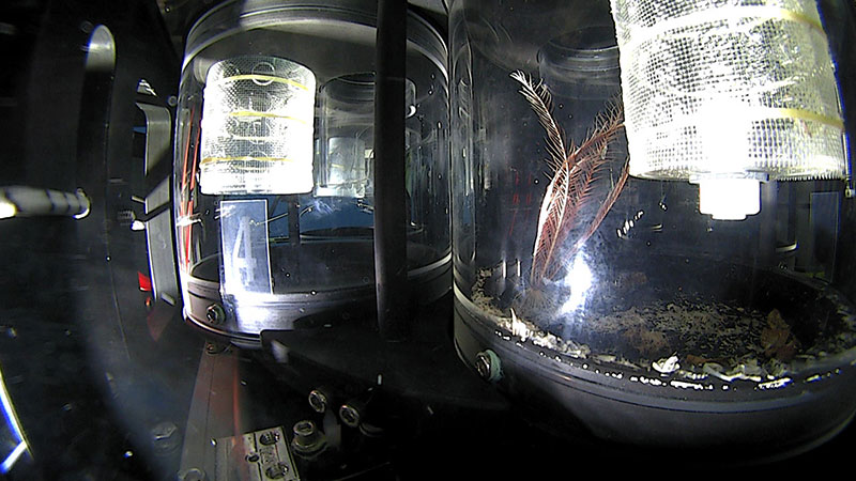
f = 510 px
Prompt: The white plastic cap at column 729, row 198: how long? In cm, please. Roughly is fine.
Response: I'd guess 4 centimetres.

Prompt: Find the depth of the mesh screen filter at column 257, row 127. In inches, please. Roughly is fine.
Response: That's 22 inches.

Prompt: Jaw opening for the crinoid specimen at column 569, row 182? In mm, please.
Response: Approximately 68 millimetres.

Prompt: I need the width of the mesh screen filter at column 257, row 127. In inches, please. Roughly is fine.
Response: 5 inches or so.

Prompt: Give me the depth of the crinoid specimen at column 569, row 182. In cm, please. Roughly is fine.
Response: I'd say 48 centimetres.

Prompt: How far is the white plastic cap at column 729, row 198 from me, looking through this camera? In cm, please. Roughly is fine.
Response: 33 centimetres or so.

